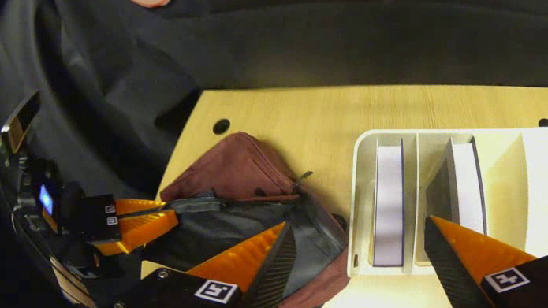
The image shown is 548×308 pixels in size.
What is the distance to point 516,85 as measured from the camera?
15.61 inches

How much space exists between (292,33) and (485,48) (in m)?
0.38

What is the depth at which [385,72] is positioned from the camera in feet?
1.60

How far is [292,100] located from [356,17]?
1.101ft

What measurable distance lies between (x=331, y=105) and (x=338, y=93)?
44 mm

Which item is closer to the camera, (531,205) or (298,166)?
(531,205)

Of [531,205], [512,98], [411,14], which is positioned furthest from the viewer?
[512,98]

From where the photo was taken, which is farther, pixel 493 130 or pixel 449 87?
pixel 449 87

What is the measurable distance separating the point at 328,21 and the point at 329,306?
57.9 cm

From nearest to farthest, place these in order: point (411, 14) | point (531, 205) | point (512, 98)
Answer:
1. point (531, 205)
2. point (411, 14)
3. point (512, 98)

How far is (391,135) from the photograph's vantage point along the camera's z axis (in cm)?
32.4

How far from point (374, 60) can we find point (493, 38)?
25.0 cm

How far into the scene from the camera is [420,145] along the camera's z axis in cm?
32.3

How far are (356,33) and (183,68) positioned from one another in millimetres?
444

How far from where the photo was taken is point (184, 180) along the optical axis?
1.711ft

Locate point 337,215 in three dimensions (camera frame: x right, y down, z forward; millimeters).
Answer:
(115, 136, 462)

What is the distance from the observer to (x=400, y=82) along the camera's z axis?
522 millimetres

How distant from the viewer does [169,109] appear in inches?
28.61

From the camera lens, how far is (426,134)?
0.983ft

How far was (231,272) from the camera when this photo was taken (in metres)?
0.11

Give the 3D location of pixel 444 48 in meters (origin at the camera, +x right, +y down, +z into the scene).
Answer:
(0.309, -0.221, 0.351)

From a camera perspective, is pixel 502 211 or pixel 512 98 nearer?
pixel 502 211

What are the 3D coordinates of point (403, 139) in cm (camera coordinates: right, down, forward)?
(18.2, -2.1, 32.4)
